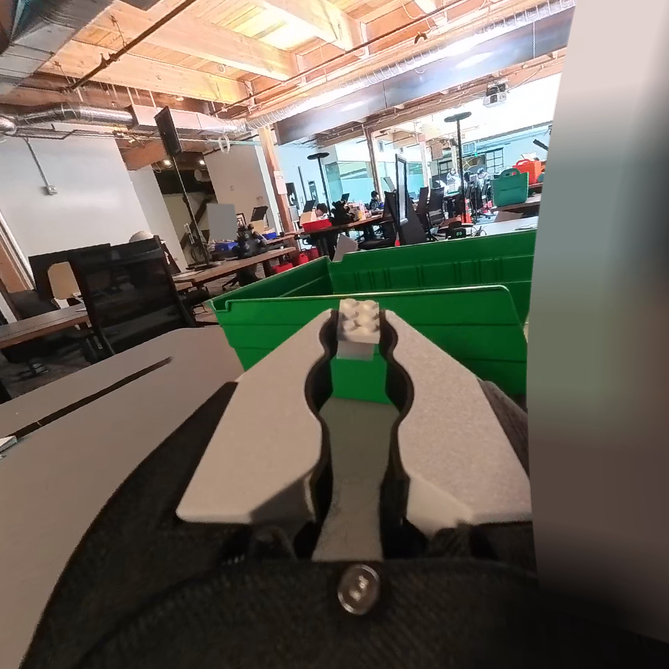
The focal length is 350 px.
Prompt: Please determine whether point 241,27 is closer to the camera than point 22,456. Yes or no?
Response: No

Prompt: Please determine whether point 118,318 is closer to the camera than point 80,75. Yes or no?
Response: Yes

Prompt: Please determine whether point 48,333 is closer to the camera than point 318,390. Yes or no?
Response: No

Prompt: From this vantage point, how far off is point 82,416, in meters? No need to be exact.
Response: 0.4

